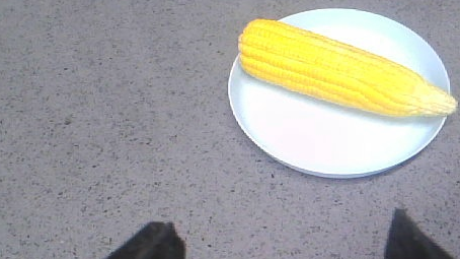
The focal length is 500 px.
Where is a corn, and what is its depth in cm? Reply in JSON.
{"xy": [304, 61], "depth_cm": 39.1}
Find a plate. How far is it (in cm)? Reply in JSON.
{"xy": [317, 137], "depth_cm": 40.0}
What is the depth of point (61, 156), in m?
0.401
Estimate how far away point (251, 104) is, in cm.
41.9
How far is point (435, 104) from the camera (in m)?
0.377
